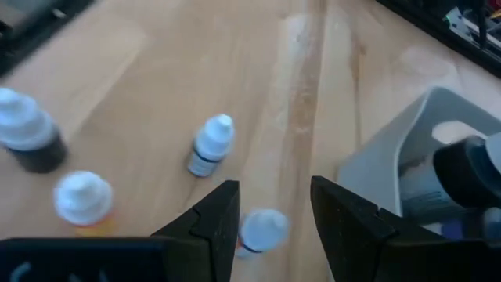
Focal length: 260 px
**Question:** Stitching this image onto the right end of a panorama, would the small bottle @ (30, 136) sit nearer the stitch line than the far edge?
[A] yes [B] no
**Answer:** [A]

**Question:** Suppose the photo is turned upside down. Does the small bottle @ (30, 136) end up nearer the bottom than the white cap @ (82, 191)?
[A] yes [B] no
**Answer:** [A]

**Question:** Nudging the white cap @ (82, 191) sideways with fingers on its right side in the camera's view: toward the gripper or away from the gripper?
[A] away from the gripper [B] toward the gripper
**Answer:** [A]

**Question:** When packing items in order from the camera's right side to its left side, would the gripper be packed after the small bottle @ (30, 136)?
[A] no [B] yes
**Answer:** [A]

